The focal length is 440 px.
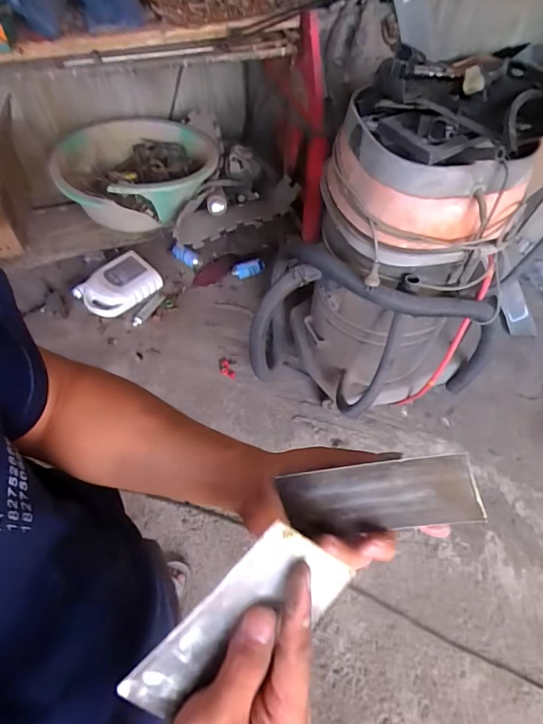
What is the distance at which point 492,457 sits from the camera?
58.94 inches

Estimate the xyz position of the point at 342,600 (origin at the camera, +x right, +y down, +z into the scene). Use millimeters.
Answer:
(201, 672, 1234)

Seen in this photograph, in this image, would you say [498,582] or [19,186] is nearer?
[498,582]

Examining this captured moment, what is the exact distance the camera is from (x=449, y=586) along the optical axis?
130.3 centimetres

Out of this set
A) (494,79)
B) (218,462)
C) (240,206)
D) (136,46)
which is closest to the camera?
(218,462)

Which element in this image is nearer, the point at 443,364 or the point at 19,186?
the point at 443,364

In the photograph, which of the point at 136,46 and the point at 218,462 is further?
the point at 136,46

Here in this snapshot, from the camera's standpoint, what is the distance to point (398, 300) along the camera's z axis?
40.07 inches

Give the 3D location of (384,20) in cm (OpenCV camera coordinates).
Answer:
(32.8, -99.4, 127.3)

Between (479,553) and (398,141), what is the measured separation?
120.6 centimetres

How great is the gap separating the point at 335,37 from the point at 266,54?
0.776 ft

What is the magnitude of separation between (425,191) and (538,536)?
1.153 meters

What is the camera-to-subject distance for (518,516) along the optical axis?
4.602 feet

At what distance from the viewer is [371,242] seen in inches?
38.23

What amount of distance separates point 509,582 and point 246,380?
1059 millimetres

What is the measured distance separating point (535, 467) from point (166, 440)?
4.991 feet

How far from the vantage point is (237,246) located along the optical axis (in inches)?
80.93

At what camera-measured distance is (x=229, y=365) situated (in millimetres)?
1672

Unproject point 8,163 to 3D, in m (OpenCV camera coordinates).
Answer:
(-0.966, -0.730, 1.611)

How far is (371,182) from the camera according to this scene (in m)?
0.918

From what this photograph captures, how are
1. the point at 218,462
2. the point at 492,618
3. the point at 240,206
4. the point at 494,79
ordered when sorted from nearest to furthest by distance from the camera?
1. the point at 218,462
2. the point at 494,79
3. the point at 492,618
4. the point at 240,206

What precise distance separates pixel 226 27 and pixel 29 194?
989mm

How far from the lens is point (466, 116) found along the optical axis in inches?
31.96
